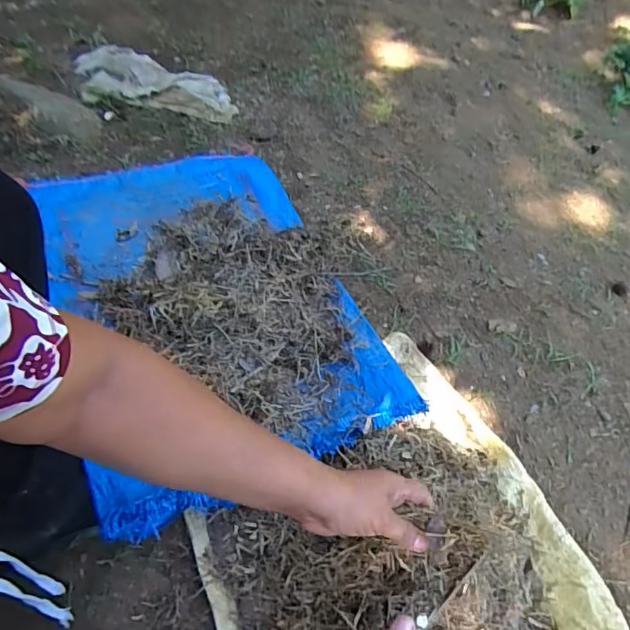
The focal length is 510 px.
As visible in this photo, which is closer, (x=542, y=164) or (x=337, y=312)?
(x=337, y=312)

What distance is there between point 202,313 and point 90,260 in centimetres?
27.0

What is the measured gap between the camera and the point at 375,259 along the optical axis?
0.98m

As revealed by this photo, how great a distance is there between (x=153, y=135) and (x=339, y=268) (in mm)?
600

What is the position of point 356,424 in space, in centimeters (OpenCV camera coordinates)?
(5.6, 14.8, 69.0)

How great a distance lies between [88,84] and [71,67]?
0.262ft

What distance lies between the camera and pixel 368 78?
57.27 inches

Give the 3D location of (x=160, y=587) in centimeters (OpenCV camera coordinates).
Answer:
(-18.3, 32.3, 60.6)

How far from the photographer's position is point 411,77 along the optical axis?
1469 mm

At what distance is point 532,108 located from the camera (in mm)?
1498

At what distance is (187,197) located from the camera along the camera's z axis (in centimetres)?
105.0

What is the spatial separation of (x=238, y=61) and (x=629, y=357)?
126.7 centimetres

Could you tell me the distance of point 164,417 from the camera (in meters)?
0.36

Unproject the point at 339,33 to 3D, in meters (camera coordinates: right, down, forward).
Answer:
(0.078, -0.905, 1.647)

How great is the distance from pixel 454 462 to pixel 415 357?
19.6 cm

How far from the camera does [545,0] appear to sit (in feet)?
6.71

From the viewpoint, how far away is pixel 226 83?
141.1 cm

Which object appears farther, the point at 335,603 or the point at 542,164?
the point at 542,164

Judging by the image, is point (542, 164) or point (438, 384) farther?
point (542, 164)

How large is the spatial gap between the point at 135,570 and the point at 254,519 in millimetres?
151

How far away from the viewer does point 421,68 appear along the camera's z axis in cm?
152.7

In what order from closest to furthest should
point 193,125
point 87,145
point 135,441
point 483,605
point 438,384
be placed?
1. point 135,441
2. point 483,605
3. point 438,384
4. point 87,145
5. point 193,125

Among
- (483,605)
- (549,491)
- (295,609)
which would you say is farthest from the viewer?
(549,491)
